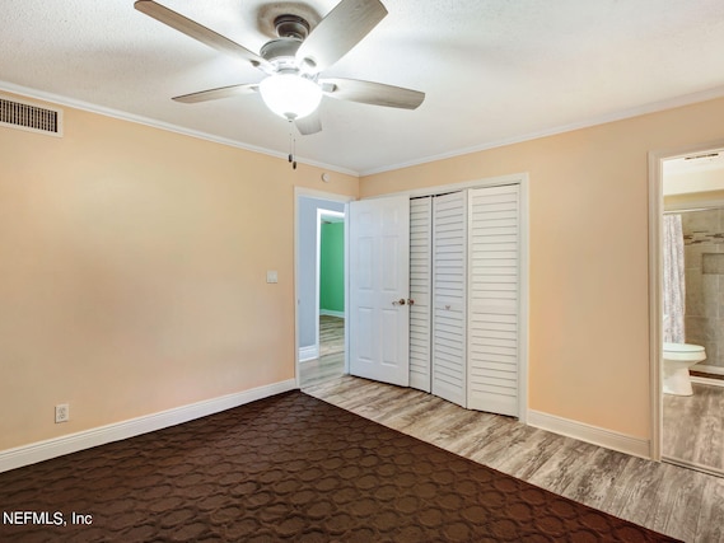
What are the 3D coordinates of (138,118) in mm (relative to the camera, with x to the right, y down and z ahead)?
(-1719, -1173, 2768)

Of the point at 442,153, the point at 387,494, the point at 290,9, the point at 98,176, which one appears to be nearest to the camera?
the point at 290,9

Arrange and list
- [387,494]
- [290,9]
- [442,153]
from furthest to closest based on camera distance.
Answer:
[442,153] > [387,494] > [290,9]

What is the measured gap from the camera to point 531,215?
305 centimetres

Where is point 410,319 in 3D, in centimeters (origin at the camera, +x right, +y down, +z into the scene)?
(52, 52, 392)

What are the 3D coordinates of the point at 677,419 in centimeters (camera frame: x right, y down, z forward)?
(272, 127, 315)

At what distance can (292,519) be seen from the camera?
1886 millimetres

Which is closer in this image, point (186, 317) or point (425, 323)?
point (186, 317)

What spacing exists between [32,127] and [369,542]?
10.5ft

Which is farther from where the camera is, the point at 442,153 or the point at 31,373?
the point at 442,153

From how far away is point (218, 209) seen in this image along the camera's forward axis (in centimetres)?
325

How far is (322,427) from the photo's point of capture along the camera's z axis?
9.62 feet

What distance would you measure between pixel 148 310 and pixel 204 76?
1.79 metres

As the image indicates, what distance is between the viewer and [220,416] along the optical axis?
314 centimetres

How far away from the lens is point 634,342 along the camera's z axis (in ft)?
8.47

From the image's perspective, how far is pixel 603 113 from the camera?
2.63m

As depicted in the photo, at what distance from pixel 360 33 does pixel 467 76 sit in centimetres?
106

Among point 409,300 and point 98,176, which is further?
point 409,300

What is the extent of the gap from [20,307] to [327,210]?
3880 millimetres

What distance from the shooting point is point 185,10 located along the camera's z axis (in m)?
1.58

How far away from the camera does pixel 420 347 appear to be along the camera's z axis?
12.6 feet

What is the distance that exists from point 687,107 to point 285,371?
385cm

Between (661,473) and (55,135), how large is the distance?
456 cm
